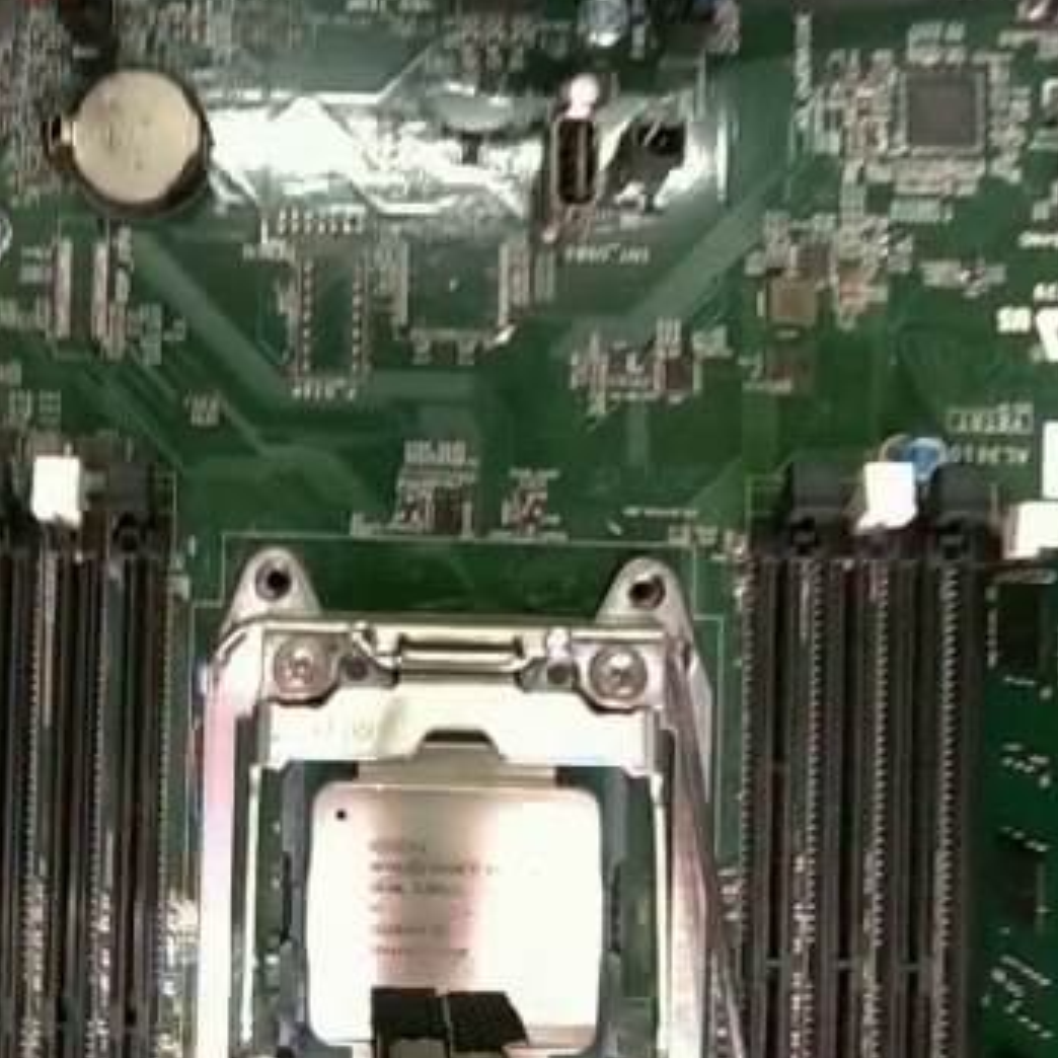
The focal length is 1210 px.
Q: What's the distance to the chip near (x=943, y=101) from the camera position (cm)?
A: Its depth is about 18.3 cm.
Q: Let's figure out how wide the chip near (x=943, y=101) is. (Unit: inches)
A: 0.5 in wide.
